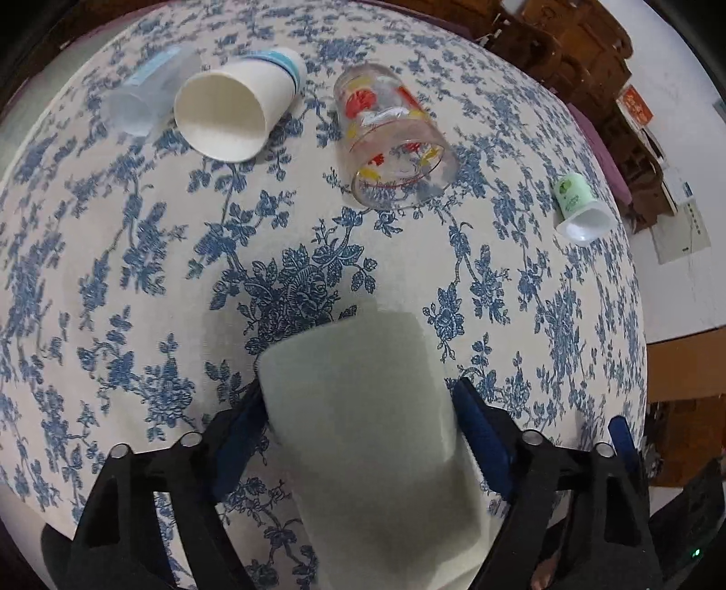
[request] Give me the range from the camera to the small green cup. Don't guess: give "n/a" if it isn't shown.
[reply] 20.6 centimetres
[request] Depth to point x=274, y=85, please.
[reply] 11.9 centimetres
[request] Which lies at the greater depth: the white paper cup located at x=236, y=114 or point x=456, y=199? Don't guess: give "n/a" if it isn't shown.
[reply] point x=456, y=199
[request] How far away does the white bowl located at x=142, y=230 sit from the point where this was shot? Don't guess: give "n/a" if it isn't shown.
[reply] n/a
[request] Is it point x=513, y=474 or point x=582, y=246 that's farther from the camera?
[reply] point x=582, y=246
[request] Where in the image do you see a pale cream cup, and how far from the camera (in cm)? Don't guess: give "n/a" if it isn't shown.
[reply] x=377, y=436, 8.3 centimetres
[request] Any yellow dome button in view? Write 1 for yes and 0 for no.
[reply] 0
